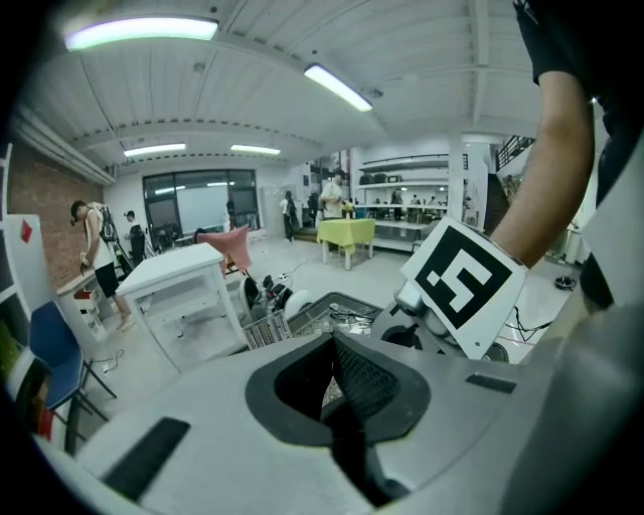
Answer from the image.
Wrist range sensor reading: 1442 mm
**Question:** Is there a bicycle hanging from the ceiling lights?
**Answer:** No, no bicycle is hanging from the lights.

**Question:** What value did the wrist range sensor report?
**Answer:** 1442 mm

**Question:** Depth ordering question: the surface at <219, 218> in front of the surface at <295, 143> relative to the camera?
**Answer:** no

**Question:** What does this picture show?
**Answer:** It is a wide-angle view of a bright, busy workshop-like room with tables, shelves and several people, with a black-and-white square marker and a person's arm close to the camera.

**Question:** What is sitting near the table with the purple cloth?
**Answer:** The cloth on that table is yellow-green, not purple.

**Question:** Give me the depth of the surface at <283, 260>.
**Answer:** Around 293 centimeters.

**Question:** How much farther away does the surface at <221, 213> sit than the white table at <186, 278>?
**Answer:** My estimate is 342 centimeters.

